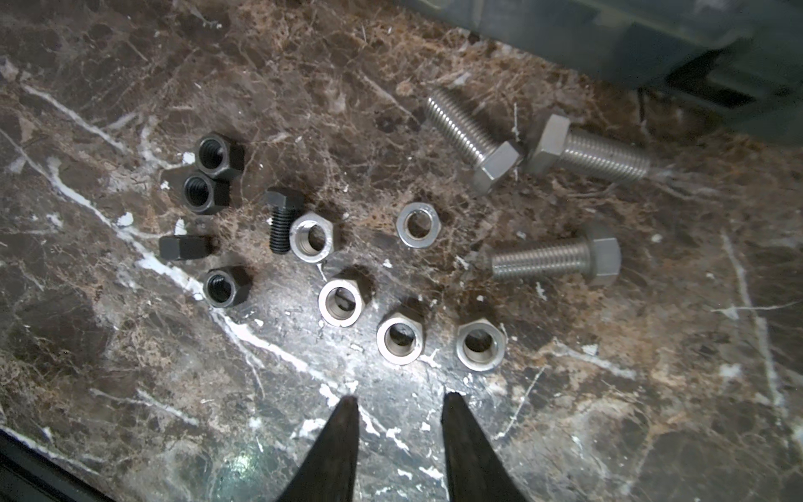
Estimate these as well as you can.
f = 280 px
**Question:** Which side of the silver screw located at (589, 255), right or left, should a spoon go if it must sit between the silver screw located at (589, 255) and the black screw located at (285, 199) in the picture?
**Answer:** Left

**Question:** If a gripper meant to grasp the rightmost of the black screw located at (285, 199) or the silver screw located at (589, 255) in the image slipped onto the other one, which did it end up grasping?
**Answer:** The black screw

**Question:** Which vertical edge of the picture, right or left, is nearest to the black nut located at (227, 281)?
**Answer:** Left

